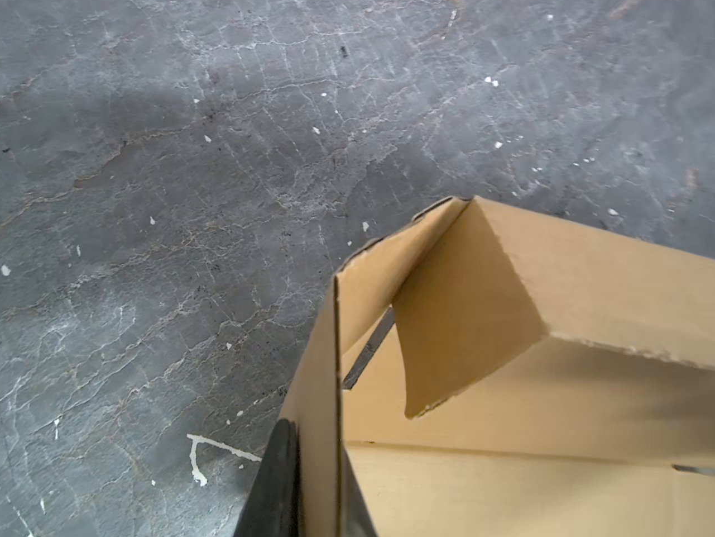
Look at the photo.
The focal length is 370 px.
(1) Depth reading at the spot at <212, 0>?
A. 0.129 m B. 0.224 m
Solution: B.
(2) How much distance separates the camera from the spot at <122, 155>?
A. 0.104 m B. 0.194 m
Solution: B.
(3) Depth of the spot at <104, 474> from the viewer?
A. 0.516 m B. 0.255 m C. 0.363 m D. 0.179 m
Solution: D.
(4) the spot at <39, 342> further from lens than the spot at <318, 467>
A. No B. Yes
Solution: B.
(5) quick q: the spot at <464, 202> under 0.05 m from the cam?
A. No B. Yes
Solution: A.
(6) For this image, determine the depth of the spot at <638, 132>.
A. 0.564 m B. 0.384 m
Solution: B.
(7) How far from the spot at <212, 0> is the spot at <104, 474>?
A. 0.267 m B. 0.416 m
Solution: A.
